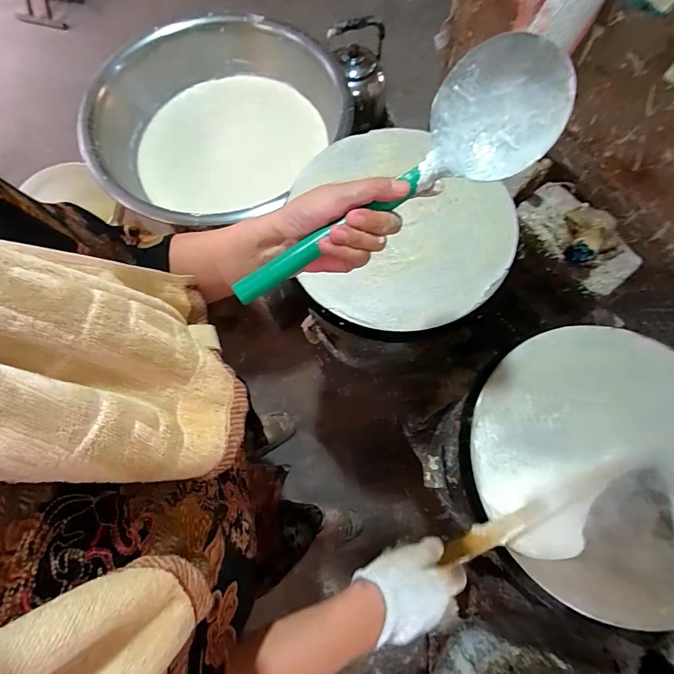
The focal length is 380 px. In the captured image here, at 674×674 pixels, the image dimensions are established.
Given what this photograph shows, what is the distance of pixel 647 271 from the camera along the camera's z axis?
88.5cm

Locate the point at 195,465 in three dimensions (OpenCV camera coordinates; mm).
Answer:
(-90, 81, 238)

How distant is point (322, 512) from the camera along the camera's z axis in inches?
47.15

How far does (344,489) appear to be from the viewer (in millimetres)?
1283

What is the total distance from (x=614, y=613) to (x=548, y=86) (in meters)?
0.59

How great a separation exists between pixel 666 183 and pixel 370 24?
3.227 feet

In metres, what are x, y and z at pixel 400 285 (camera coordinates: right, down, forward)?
(0.101, -0.082, 0.596)

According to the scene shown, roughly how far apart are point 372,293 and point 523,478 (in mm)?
336

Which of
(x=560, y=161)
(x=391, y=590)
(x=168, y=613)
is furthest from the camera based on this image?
(x=560, y=161)

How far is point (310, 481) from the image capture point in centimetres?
129.6

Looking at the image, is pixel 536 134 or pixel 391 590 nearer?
pixel 536 134

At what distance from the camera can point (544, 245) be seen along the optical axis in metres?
0.76

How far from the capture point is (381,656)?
112.1cm

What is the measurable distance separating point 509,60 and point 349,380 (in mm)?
1174

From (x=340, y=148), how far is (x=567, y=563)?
747 mm

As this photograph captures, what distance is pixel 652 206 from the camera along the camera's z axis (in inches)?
29.97

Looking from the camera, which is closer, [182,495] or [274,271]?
[182,495]

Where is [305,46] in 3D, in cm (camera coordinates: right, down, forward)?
(-8.9, -82.5, 106.9)

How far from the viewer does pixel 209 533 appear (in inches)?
11.04

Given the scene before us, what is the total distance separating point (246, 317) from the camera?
1442mm

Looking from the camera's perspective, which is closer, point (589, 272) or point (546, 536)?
point (546, 536)

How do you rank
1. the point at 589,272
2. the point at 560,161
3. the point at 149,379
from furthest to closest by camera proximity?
the point at 560,161, the point at 589,272, the point at 149,379

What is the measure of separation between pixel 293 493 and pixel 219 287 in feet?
3.52
